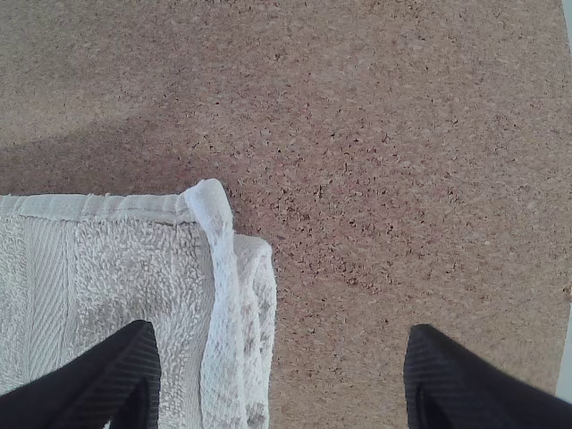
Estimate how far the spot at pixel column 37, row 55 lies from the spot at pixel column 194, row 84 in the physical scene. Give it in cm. 8.0 cm
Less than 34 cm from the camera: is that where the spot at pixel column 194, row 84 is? yes
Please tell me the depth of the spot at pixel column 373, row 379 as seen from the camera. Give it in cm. 16.0 cm
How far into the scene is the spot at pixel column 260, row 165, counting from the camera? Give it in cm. 15.9 cm
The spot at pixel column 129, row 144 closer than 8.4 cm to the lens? no
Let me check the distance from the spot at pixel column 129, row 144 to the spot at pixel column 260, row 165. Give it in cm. 5.0 cm
